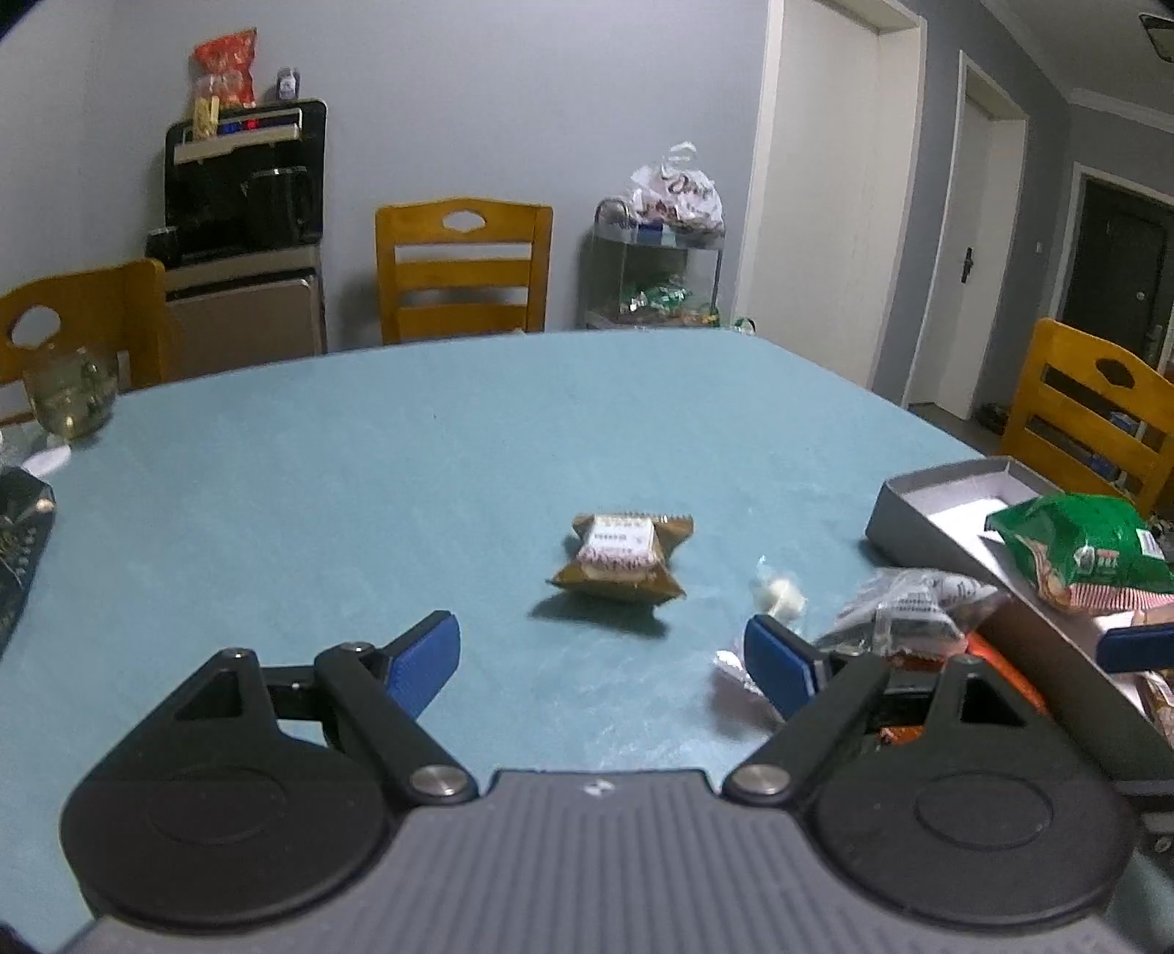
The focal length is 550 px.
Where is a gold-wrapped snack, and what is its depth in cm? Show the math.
Position in the image: (621, 561)
Edges: (615, 600), (627, 513)
Size in the image = sqrt((627 - 615)^2 + (600 - 513)^2) = 88 px
Real size ≈ 4.0 cm
Distance = focal length * real size / size in the image = 550 * 4.0 / 88 = 25.0 cm
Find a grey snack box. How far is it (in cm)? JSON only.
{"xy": [1045, 643], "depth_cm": 18.0}
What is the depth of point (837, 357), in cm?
230.5
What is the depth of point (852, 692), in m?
0.083
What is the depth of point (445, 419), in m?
0.400
